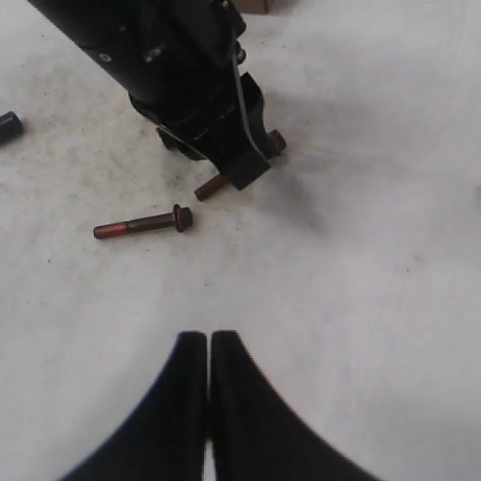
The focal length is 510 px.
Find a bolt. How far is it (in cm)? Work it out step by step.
Pixel: (180, 219)
Opposite edges: (104, 225), (191, 218)
Size in pixels = √((191 − 104)² + (225 − 218)²) = 87 px
Actual size ≈ 6.6 cm
Depth = focal length × actual size ÷ size in pixels = 510 × 6.6 ÷ 87 = 38.7 cm
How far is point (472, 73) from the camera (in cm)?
35.8
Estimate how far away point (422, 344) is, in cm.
30.5
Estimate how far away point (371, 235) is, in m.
0.33
